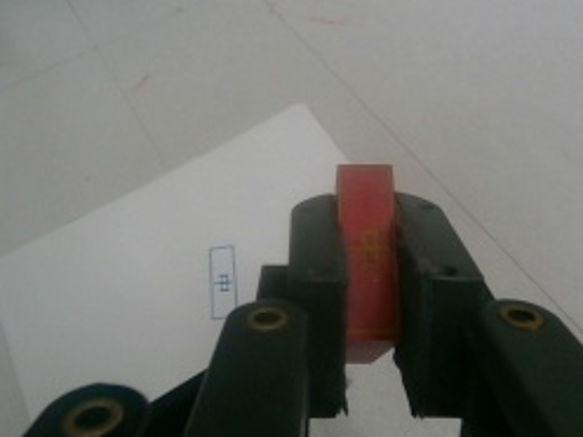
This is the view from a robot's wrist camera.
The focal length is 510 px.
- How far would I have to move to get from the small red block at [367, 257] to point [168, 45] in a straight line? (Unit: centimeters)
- 21.8 cm or so.
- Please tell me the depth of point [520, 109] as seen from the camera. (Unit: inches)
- 8.8 in from the camera.
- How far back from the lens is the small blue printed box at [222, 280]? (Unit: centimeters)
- The small blue printed box at [222, 280] sits about 19.7 cm away.
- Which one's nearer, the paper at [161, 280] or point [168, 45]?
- Should be the paper at [161, 280].
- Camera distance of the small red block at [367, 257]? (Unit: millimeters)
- I'd estimate 93 mm.
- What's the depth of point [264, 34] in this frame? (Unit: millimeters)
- It's roughly 267 mm from the lens.
